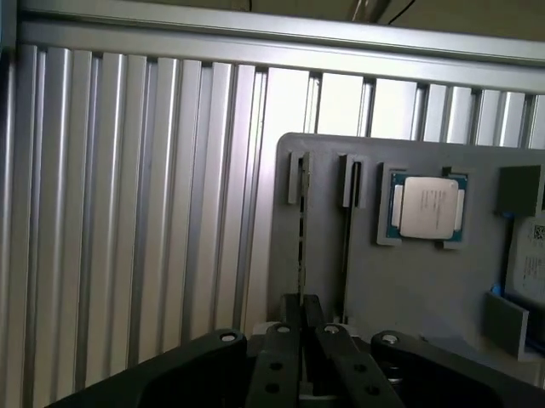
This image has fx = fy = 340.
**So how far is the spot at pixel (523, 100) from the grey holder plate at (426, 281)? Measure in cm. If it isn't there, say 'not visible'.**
15.3

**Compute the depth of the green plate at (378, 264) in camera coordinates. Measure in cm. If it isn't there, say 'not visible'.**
not visible

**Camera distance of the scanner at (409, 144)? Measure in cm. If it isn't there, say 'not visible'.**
not visible

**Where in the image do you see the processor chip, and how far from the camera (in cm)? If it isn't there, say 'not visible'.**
(427, 206), 22.9cm

